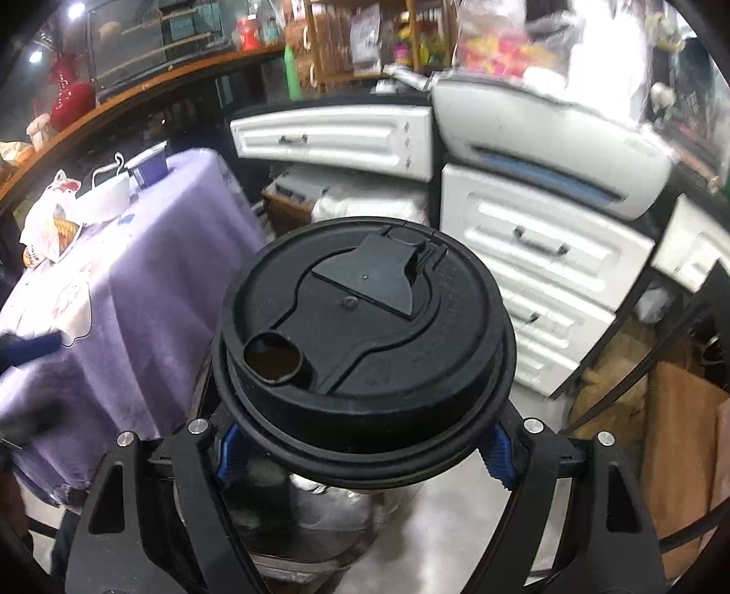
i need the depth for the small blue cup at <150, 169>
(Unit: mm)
That's 343mm.

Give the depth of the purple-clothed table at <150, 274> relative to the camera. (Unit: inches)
Its depth is about 8.6in.

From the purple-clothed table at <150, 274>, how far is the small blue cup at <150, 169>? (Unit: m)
Around 0.283m.

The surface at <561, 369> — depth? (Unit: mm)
The surface at <561, 369> sits about 561mm away.

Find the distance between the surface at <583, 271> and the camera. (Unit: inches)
It's about 16.0in away.

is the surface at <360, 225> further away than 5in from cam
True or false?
false

